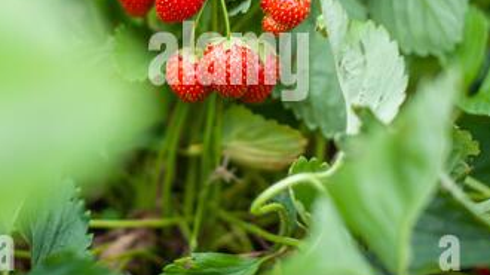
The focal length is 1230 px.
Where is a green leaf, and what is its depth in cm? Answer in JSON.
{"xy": [397, 174], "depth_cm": 49.5}
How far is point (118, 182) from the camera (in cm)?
81.4
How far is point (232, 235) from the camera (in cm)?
76.2
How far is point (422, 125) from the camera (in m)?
0.48
